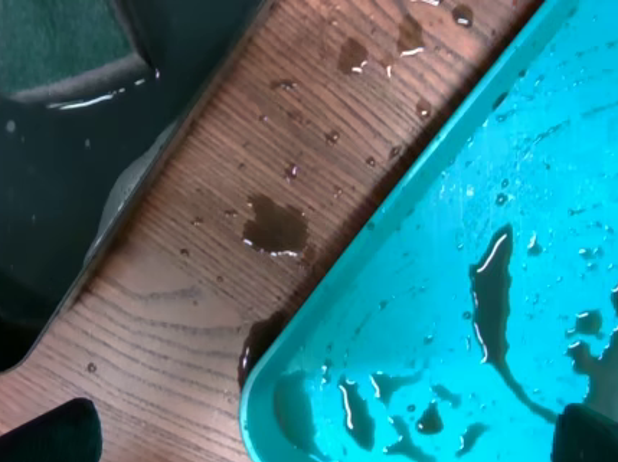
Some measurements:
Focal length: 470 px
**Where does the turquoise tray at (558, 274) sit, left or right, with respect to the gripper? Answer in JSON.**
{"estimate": "right"}

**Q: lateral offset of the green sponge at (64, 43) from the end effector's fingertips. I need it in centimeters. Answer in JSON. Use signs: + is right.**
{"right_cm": -9.5}

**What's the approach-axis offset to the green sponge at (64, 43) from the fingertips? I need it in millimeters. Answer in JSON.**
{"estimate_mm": 115}

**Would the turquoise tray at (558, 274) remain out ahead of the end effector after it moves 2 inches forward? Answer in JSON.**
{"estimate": true}

